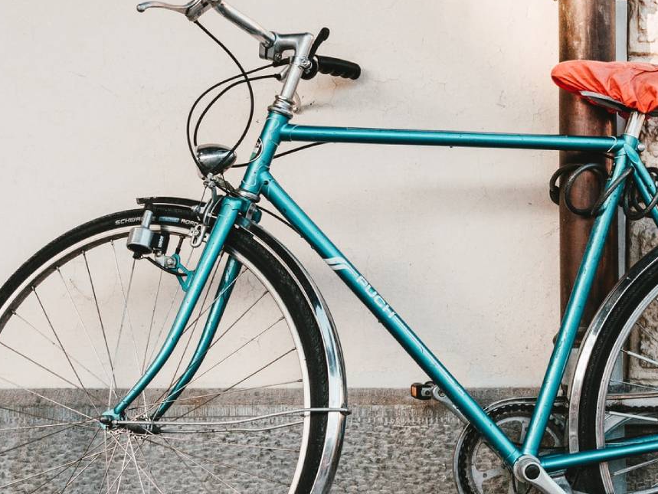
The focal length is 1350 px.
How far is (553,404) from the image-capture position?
10.7ft

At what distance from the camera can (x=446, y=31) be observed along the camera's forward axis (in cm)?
368

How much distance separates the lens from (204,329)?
3.28 meters

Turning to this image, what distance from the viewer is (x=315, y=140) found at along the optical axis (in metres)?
3.25

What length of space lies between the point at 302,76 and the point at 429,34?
0.54 m

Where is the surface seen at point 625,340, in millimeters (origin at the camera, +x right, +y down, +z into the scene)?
(736, 231, 3310)

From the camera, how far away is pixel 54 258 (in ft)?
11.0

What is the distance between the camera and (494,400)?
3.60 meters

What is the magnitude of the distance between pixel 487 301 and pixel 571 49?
0.70 meters

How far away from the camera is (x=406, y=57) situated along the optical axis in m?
3.69

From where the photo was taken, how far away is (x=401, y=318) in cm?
357

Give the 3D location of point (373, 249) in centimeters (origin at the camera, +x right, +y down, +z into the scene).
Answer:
(12, 1, 368)

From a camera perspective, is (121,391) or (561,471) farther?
(121,391)

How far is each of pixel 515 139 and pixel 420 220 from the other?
1.60 feet

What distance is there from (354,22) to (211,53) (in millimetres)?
397

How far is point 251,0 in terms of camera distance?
12.2 ft

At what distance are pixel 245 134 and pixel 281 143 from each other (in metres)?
0.12

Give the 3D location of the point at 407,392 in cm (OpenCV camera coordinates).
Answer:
(21, 40, 368)

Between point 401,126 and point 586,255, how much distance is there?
0.67 metres
